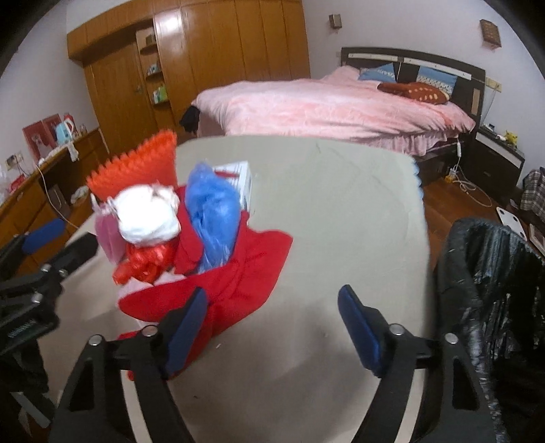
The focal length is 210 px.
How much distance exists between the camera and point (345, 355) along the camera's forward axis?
121 millimetres

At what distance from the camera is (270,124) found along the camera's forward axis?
1.883 ft

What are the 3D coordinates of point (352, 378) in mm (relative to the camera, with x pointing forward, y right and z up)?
(107, 53, -97)

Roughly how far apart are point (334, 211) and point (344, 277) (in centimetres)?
8.9

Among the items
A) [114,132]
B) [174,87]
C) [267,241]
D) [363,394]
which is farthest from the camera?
[114,132]

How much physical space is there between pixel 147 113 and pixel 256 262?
3.701m

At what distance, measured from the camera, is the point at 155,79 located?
2069 mm

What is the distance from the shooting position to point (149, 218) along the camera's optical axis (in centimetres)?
16.3

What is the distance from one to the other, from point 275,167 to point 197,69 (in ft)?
9.816

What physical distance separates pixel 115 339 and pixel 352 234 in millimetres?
260

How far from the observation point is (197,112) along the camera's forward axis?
1424mm

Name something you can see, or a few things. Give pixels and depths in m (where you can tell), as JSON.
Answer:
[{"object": "red cloth", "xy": [249, 266], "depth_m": 0.173}, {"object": "black bag", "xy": [491, 273]}, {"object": "small white box", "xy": [242, 181]}]

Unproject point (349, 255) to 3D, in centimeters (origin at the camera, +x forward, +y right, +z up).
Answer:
(18.5, 7.1, -2.1)

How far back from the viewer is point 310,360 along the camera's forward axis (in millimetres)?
123

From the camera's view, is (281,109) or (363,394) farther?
(281,109)

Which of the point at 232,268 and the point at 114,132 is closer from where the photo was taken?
the point at 232,268

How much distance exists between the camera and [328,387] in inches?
4.17

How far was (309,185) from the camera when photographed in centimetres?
27.7
